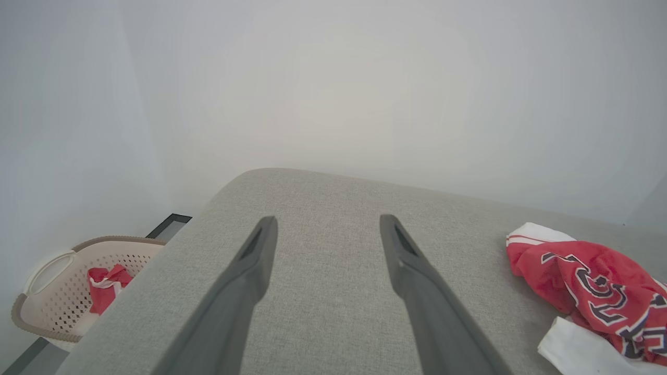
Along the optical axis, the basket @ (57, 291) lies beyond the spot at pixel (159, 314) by 225 mm.
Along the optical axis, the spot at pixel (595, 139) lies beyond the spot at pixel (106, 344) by 342 mm.
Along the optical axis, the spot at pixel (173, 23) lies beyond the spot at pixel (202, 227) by 172 mm.
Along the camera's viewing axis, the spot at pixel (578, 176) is 597 mm out.
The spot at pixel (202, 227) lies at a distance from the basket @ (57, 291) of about 407 mm.
